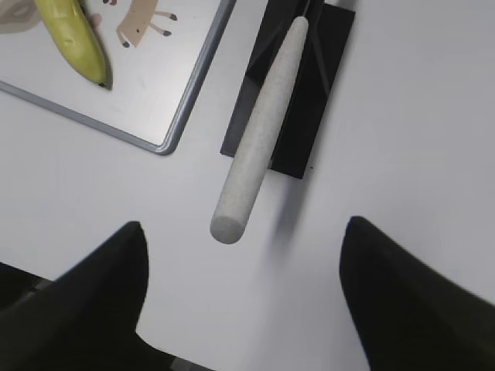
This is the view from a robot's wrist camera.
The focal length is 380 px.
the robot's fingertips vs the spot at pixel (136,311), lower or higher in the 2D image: higher
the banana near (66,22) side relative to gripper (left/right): left
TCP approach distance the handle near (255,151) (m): 0.09
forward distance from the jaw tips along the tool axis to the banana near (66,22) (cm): 24
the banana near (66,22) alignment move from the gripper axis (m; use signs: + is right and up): [-0.14, 0.05]
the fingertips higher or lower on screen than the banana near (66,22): lower
